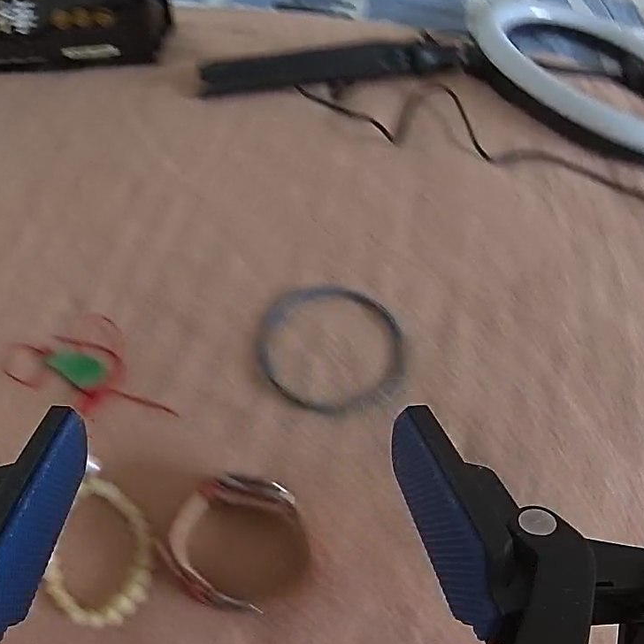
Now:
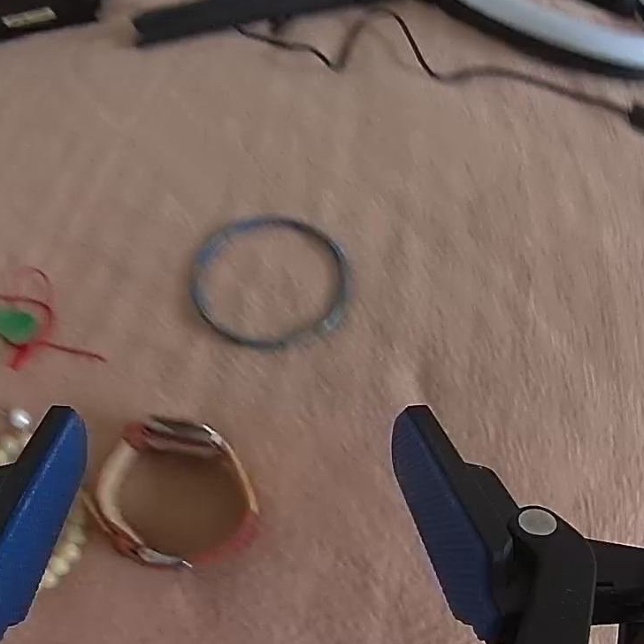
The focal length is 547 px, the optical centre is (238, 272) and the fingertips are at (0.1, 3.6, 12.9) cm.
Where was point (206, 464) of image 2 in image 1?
[274, 519]
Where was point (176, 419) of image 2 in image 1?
[249, 476]
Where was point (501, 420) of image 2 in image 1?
[531, 489]
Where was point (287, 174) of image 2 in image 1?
[350, 246]
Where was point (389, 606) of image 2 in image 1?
out of view
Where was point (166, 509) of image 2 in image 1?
[233, 558]
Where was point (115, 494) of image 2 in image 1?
[186, 542]
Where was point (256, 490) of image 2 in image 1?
[316, 543]
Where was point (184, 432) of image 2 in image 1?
[256, 488]
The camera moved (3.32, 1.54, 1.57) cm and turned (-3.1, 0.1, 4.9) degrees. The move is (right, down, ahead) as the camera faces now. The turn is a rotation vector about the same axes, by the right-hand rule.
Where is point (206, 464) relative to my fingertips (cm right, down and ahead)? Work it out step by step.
In image 1: (274, 519)
Lens distortion: large, but it has little effect on this depth
Without the rotation = (274, 519) rotated by (3.1, -0.1, -4.9) degrees = (292, 480)
Parallax in x = 292 - 206 = 86 px
Pixels from centre = 292 - 238 = 54 px
Depth = (focal length * move right - pixels from centre * move ahead) / parallax = (547 * 3.32 - 54 * 1.57) / 86 = (1816.04 - 84.78) / 86 = 1731.26 / 86 = 20.1 cm
Right of the camera ~ -1.2 cm
Down from the camera ~ 7.5 cm
Offset = (right, down, depth) - fingertips = (-1.2, 7.5, 20.1) - (0.1, 3.6, 12.9) = (-1.3, 3.9, 7.2) cm
Would the fingertips close on that exact spot? no
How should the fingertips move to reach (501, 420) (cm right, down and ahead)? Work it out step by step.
In image 1: (531, 489)
Lens distortion: too large to triangulate
Depth by eye ~ 19.3 cm
Right of the camera ~ 10.4 cm
Down from the camera ~ 5.9 cm
Offset = (right, down, depth) - fingertips = (10.4, 5.9, 19.3) - (0.1, 3.6, 12.9) = (10.3, 2.3, 6.4) cm
Would the fingertips close on that exact spot? no
